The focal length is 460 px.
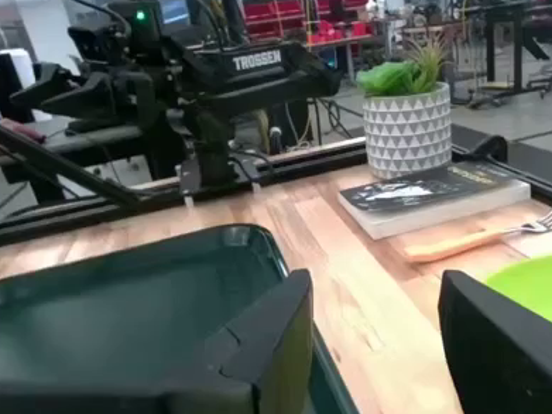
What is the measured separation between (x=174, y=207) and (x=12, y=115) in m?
1.270

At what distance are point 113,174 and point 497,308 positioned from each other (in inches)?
42.84

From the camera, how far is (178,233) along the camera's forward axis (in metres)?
0.641

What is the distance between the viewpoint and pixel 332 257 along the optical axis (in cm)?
50.2

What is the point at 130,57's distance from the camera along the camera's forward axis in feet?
2.084

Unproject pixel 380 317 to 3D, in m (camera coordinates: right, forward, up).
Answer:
(0.092, 0.390, -0.097)

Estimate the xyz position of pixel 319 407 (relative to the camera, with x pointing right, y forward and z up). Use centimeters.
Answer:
(3.1, 31.3, -14.0)

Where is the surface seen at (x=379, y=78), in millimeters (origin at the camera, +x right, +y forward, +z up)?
(151, 653, 188)

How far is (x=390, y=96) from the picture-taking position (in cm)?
65.4

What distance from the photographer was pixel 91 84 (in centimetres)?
56.2

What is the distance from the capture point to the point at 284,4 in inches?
164.05

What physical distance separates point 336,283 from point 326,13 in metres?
4.233

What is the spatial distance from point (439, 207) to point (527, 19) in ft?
15.230

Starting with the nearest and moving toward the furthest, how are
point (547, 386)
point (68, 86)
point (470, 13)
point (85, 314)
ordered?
point (547, 386), point (85, 314), point (68, 86), point (470, 13)

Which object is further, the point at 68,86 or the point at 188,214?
the point at 188,214

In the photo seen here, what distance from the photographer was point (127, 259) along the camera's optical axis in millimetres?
573

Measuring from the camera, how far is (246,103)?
2.342 ft

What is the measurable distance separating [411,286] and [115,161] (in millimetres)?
843

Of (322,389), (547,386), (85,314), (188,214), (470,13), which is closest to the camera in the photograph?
(547,386)

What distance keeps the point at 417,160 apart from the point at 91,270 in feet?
1.518

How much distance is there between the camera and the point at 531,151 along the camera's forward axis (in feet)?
9.743

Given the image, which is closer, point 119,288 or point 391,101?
point 119,288

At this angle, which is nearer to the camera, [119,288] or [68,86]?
[119,288]
